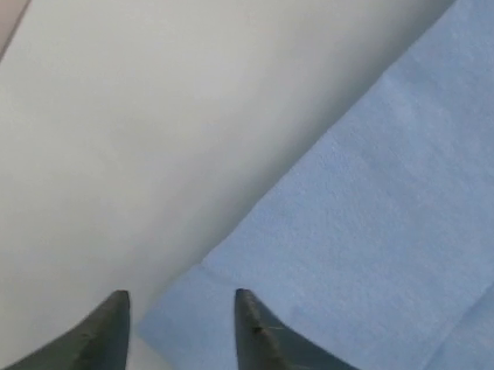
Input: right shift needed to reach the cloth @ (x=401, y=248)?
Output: Yes.
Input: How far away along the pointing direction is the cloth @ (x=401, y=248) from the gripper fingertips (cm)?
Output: The remaining forward travel before the fingers are even with the cloth @ (x=401, y=248) is 4.1 cm.
